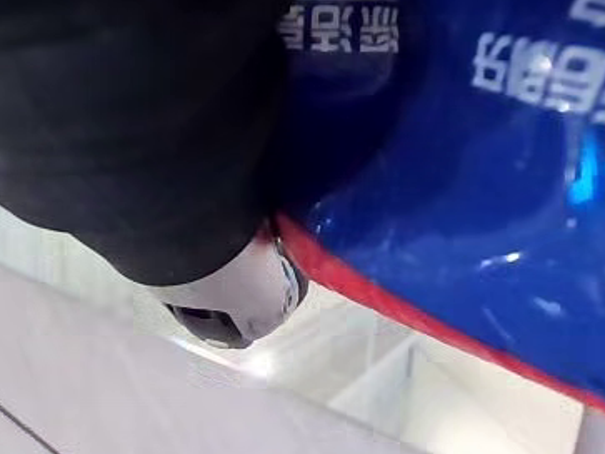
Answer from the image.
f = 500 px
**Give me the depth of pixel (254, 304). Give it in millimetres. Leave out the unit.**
86

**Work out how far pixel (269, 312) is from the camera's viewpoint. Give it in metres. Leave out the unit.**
0.089

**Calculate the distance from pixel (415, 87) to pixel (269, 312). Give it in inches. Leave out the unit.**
1.8

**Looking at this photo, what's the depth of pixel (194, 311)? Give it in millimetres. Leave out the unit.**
84

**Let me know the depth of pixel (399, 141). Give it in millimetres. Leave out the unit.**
70

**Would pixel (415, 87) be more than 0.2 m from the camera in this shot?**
no

